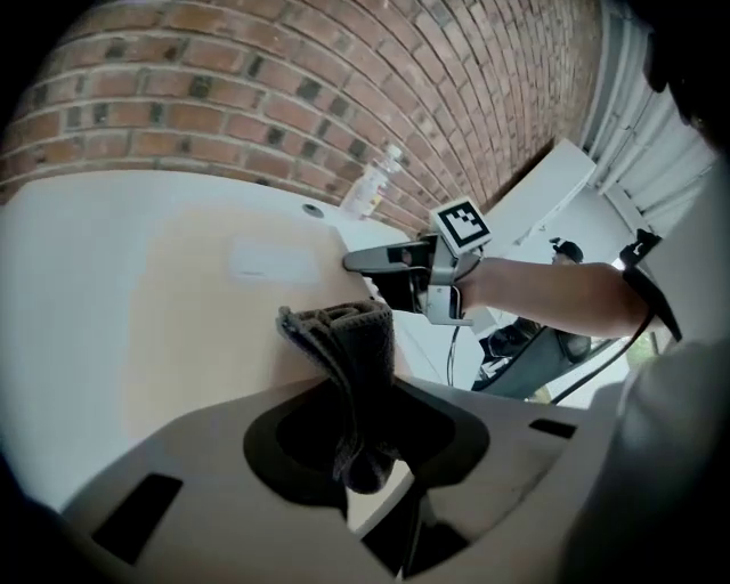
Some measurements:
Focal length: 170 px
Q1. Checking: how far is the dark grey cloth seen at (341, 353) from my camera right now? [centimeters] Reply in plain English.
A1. Estimated at 7 centimetres.

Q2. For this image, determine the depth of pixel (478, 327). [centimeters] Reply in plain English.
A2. It's about 100 centimetres away.

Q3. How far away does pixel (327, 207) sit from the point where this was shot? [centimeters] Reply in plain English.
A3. It's about 45 centimetres away.

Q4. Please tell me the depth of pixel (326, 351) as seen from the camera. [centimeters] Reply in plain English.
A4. The depth is 7 centimetres.

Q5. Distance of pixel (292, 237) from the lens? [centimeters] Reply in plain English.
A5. I'd say 20 centimetres.

